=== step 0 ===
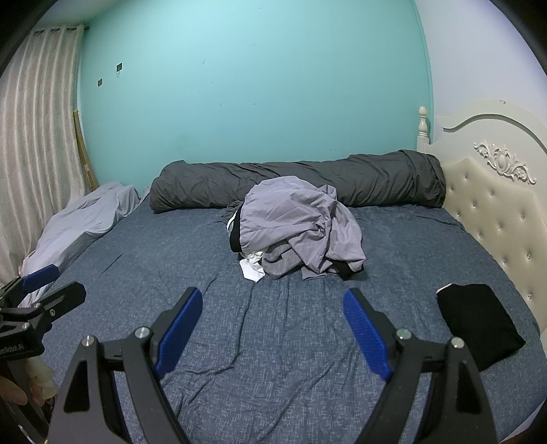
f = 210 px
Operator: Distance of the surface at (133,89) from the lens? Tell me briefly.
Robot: 107.1 cm.
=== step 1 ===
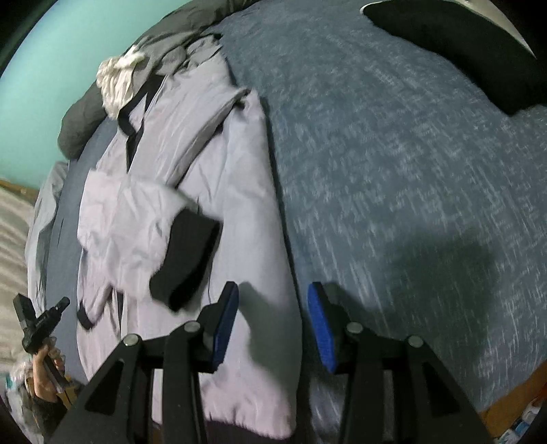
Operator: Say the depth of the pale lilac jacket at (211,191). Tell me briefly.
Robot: About 20.3 cm.
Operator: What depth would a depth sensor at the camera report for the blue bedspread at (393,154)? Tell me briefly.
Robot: Close to 14.1 cm.
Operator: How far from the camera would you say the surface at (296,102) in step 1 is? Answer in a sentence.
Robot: It's roughly 21.2 cm from the lens.
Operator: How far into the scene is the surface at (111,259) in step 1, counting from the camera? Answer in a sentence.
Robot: I'd say 20.4 cm.
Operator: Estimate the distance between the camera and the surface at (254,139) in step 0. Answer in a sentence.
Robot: The depth is 123.5 cm.
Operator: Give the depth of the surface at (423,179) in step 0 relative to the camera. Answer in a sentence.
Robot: The camera is 86.3 cm from the surface at (423,179) in step 0.
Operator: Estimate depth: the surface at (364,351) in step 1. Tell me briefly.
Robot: 6.2 cm or so.
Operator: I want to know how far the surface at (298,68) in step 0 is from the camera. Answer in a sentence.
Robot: The surface at (298,68) in step 0 sits about 97.3 cm away.
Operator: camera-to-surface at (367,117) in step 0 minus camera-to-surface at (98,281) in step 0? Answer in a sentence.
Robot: It's 42.0 cm deeper.
